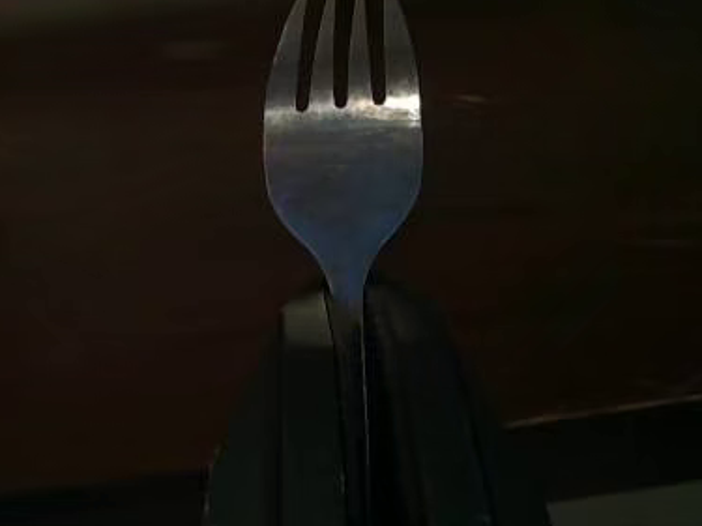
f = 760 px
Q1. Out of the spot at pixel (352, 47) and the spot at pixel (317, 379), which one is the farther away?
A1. spot at pixel (352, 47)

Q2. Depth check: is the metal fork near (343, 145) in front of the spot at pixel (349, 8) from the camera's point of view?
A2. Yes.

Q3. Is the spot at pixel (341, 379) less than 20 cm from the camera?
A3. Yes.

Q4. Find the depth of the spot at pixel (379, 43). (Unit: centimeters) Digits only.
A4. 13.5

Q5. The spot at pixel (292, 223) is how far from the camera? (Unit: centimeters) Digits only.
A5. 11.2

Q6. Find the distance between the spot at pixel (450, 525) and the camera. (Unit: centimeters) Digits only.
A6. 7.1

